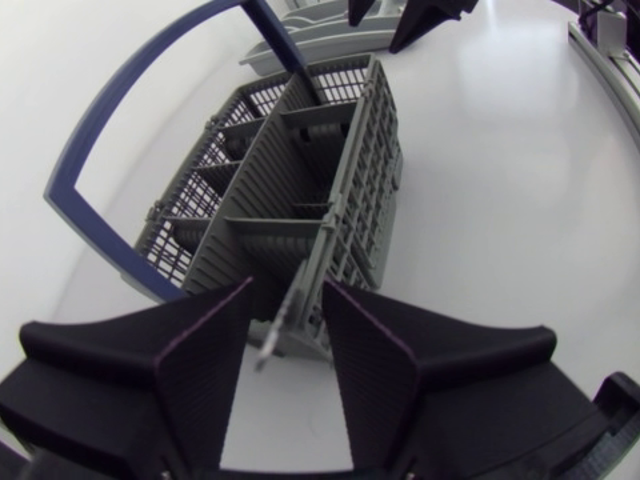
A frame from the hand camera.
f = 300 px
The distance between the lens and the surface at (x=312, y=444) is 187 millimeters.
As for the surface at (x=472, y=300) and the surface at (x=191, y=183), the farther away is the surface at (x=191, y=183).
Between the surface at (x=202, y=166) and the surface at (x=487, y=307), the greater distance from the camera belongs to the surface at (x=202, y=166).
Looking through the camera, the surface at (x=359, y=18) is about 270 millimeters away.
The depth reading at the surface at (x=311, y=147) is 235 millimeters.
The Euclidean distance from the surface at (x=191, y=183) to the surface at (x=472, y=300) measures 242 millimeters.
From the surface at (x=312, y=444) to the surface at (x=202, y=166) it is 242 millimeters.
